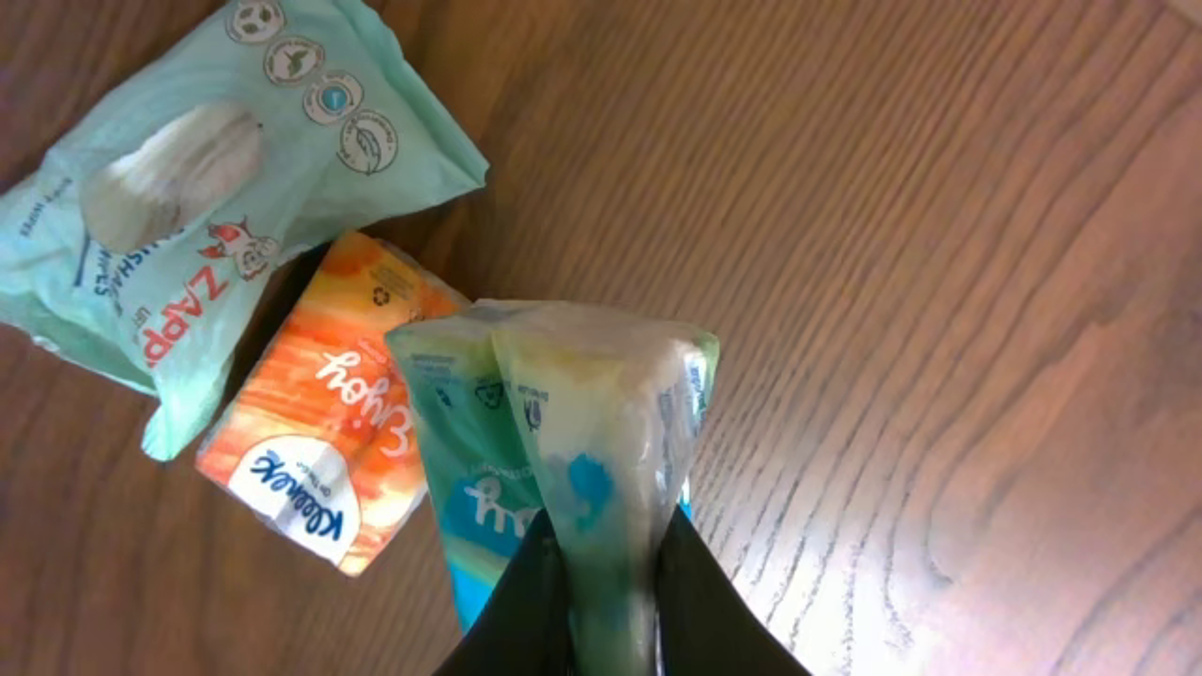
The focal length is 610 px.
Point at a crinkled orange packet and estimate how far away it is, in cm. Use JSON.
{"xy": [310, 444], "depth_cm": 15.5}
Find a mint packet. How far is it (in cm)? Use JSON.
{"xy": [139, 312], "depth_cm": 14.6}
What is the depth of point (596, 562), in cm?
7.9
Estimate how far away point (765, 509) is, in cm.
19.3
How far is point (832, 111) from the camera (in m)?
0.183
